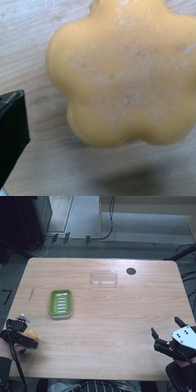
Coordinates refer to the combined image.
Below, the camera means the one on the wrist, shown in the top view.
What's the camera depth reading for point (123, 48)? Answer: 7 centimetres
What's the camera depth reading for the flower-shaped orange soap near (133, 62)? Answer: 7 centimetres
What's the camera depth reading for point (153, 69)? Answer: 7 centimetres
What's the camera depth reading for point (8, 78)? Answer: 11 centimetres
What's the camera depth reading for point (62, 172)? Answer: 12 centimetres
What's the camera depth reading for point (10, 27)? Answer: 11 centimetres
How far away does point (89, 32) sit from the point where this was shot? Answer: 8 centimetres
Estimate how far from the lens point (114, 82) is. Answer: 8 centimetres
